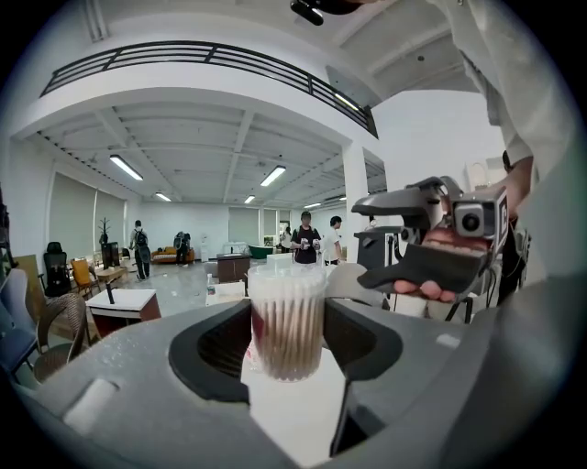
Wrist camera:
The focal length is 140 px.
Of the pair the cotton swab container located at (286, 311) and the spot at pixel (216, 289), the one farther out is the spot at pixel (216, 289).
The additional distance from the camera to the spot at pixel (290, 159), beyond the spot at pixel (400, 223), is 2.6 ft.
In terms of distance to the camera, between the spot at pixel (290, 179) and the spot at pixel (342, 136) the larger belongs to the spot at pixel (290, 179).
